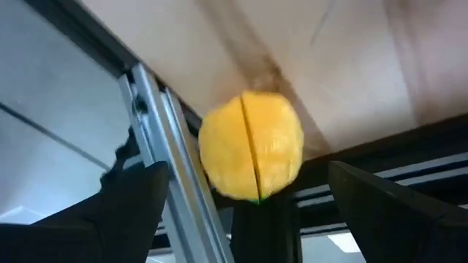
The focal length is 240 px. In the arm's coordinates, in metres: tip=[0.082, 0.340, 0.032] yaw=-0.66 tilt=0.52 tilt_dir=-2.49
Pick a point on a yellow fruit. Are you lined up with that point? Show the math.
Yellow fruit: pixel (251, 135)
Going straight down, the gripper lands at: (255, 170)
Error right in the image ≈ -0.004 m
Error up in the image ≈ 0.016 m
Image right, in the arm's axes = (cos(yaw), sin(yaw)) = (cos(-0.66), sin(-0.66)) = (0.790, -0.613)
Image up, in the arm's axes = (-sin(yaw), cos(yaw)) = (0.613, 0.790)
Move = error right · image right + error up · image up = -0.004 · (0.790, -0.613) + 0.016 · (0.613, 0.790) = (0.007, 0.015) m
Goal = tip + move = (0.082, 0.340) + (0.007, 0.015) = (0.089, 0.355) m
Length of the move = √(0.007² + 0.015²) = 0.017 m
Lined up (within 0.02 m)? 0.017 < 0.02, so yes
